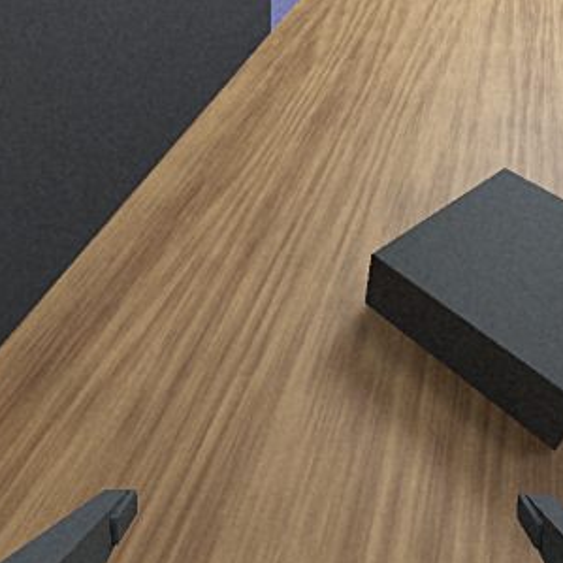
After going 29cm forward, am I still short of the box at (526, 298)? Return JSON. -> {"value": false}
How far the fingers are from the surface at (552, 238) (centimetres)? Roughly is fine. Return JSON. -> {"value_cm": 30}
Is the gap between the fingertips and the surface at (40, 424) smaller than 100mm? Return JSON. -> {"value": false}
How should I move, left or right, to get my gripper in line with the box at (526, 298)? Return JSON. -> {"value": "right"}
